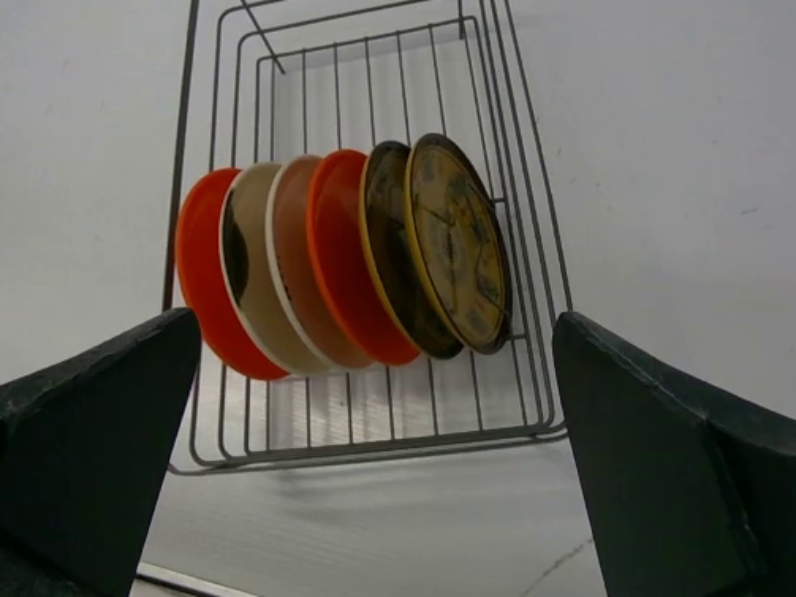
At what distance from the camera does the orange plate at (198, 255) appear? In cm, please. -> 38.5 centimetres
In this picture, the orange plate at (198, 255) is left of the gripper or right? -> left
